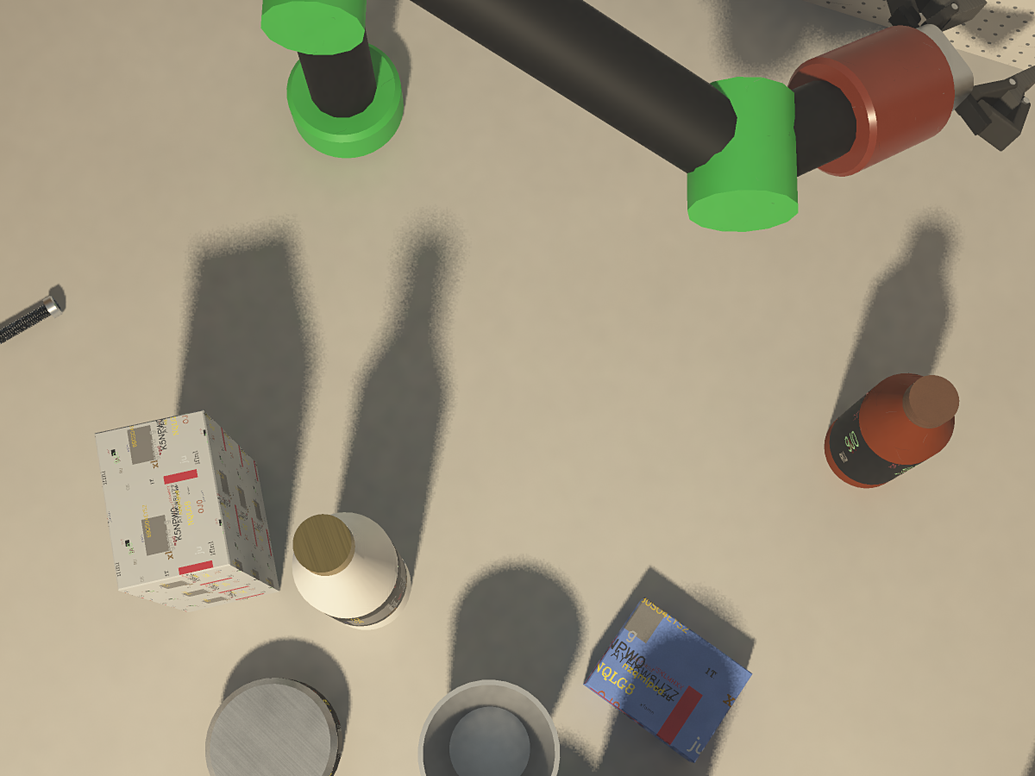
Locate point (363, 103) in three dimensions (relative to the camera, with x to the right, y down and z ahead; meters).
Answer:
(-0.111, -0.205, 0.907)

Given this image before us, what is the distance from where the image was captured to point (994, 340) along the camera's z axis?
917 millimetres

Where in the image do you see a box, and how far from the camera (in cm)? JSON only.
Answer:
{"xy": [185, 514], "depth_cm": 71.0}

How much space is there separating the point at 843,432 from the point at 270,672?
419mm

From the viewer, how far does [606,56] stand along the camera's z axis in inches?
26.76

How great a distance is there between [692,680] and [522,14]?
437 mm

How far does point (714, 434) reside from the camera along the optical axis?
89.6 cm

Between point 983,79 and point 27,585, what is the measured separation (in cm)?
79.5

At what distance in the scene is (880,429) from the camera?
785mm

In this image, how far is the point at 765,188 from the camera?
698mm

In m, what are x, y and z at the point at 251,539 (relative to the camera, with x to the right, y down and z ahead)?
(-0.168, 0.095, 0.794)

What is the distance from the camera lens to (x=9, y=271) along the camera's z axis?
91.8 cm

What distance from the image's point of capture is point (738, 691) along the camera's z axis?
32.53 inches

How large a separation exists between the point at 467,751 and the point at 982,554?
1.250 ft

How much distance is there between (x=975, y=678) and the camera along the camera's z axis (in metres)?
0.857

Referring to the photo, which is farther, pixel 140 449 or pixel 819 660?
pixel 819 660

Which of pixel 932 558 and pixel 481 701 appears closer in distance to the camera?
pixel 481 701

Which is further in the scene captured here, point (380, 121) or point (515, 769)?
point (380, 121)
